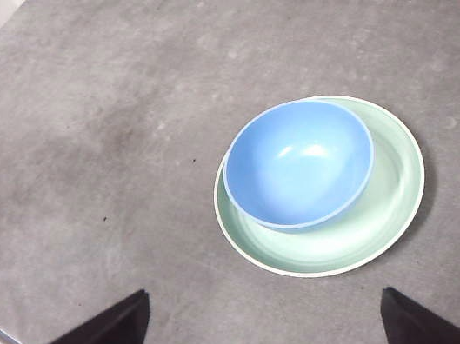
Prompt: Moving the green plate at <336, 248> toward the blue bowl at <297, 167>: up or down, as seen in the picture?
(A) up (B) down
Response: A

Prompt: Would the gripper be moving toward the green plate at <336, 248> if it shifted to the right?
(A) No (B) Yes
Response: B

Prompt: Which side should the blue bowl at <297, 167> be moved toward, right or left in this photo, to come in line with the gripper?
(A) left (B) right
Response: A

